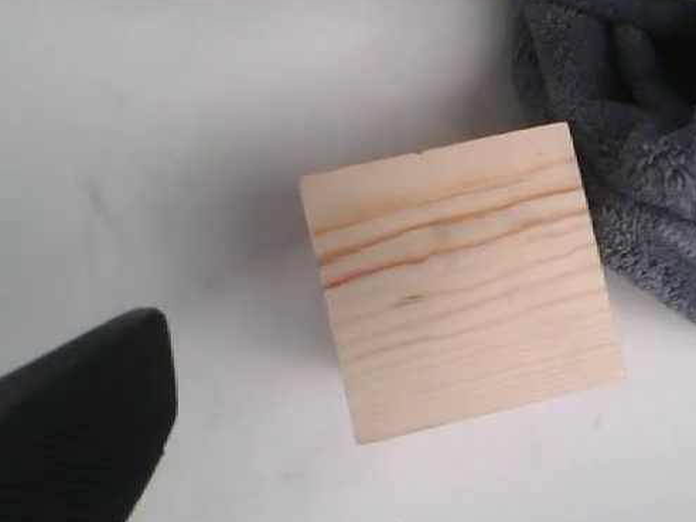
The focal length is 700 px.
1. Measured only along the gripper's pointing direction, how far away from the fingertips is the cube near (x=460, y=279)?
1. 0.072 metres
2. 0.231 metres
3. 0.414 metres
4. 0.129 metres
1.
